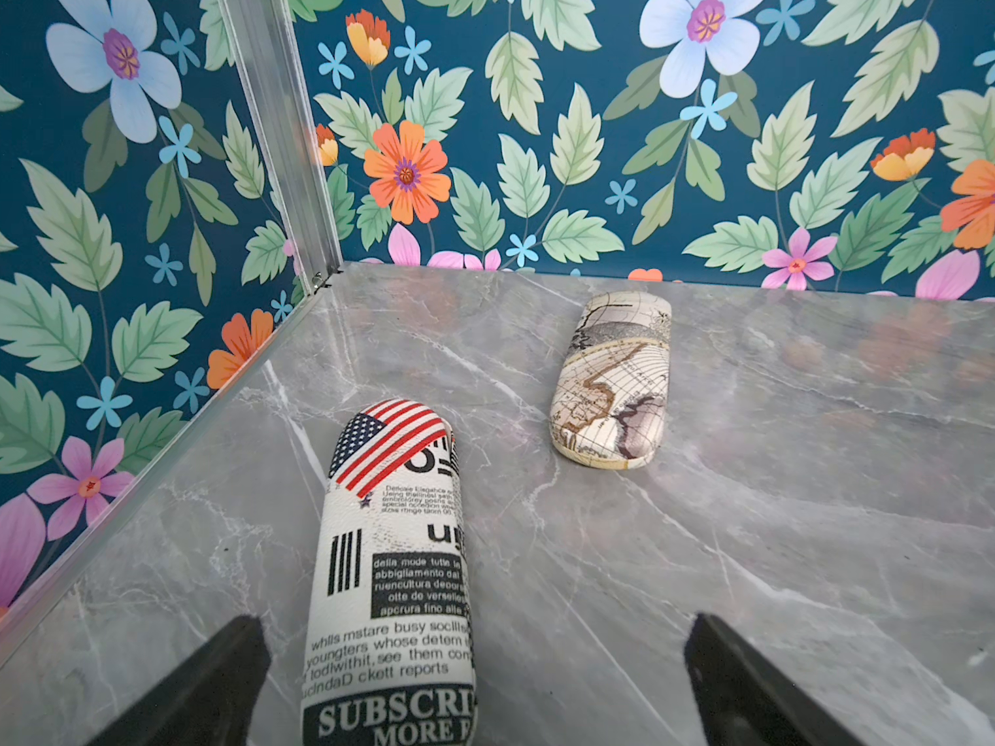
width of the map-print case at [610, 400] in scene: 5.8 cm
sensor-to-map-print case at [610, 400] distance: 23.5 cm
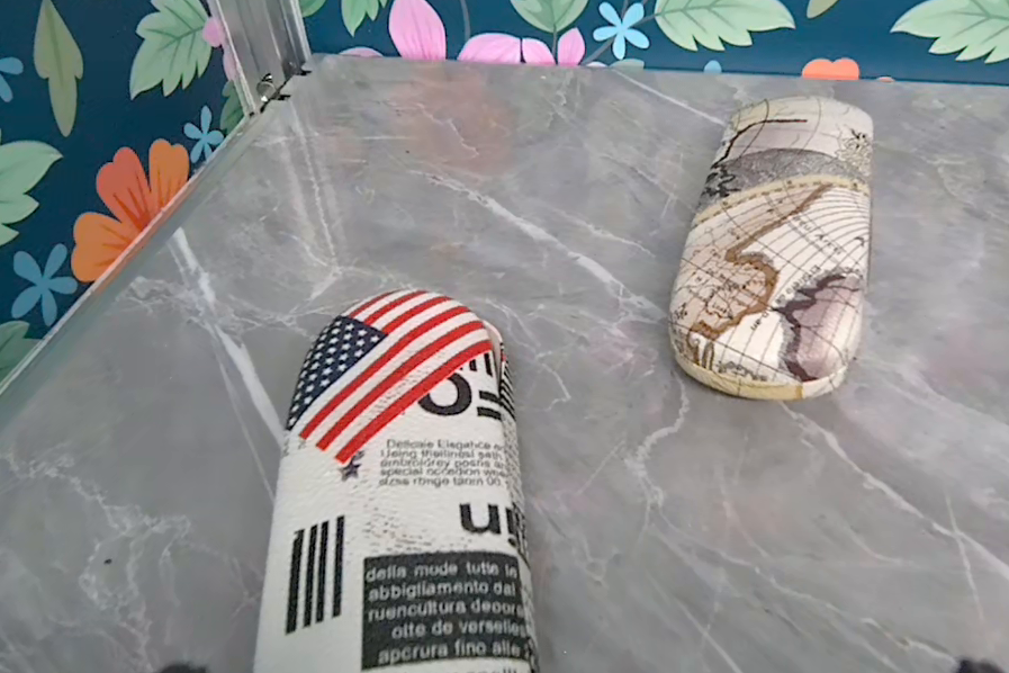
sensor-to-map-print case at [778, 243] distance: 24.3 cm
